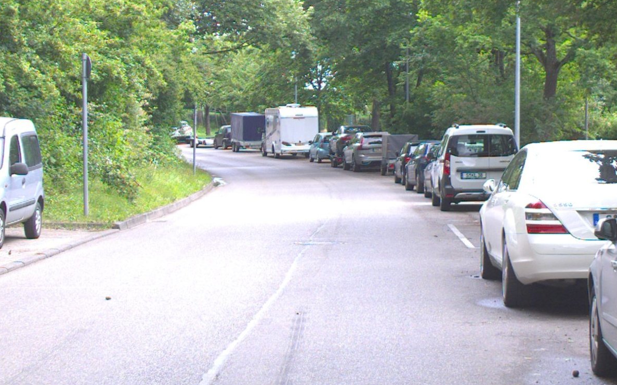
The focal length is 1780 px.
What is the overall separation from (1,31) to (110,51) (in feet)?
13.0

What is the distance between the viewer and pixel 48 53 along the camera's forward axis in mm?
31741

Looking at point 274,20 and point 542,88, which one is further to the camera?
point 274,20

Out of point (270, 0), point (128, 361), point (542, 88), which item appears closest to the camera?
point (128, 361)

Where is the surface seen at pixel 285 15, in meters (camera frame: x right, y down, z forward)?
(-0.86, -6.46, 65.21)

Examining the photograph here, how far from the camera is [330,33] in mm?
76540

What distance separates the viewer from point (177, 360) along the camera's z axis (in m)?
12.3

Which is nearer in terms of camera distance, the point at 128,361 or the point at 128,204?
the point at 128,361

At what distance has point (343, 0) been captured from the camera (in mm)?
76705

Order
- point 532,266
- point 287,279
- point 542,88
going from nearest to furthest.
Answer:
point 532,266, point 287,279, point 542,88

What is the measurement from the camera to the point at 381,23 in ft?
236

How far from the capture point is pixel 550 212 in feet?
49.8

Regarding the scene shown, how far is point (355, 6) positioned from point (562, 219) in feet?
207

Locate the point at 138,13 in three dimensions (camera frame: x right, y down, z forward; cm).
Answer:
(-360, -378, 3763)

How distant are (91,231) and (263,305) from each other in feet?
41.5

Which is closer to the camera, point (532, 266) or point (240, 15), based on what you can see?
point (532, 266)

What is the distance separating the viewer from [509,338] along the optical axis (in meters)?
13.8

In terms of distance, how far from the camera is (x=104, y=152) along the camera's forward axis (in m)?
35.7

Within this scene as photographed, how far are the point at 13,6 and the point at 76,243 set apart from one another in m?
6.92

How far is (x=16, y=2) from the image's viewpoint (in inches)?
1211

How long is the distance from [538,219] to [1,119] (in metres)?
12.1

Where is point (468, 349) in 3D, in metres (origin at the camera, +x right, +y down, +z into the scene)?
(1.16, 1.14, 13.00)

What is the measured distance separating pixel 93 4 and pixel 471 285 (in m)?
20.5
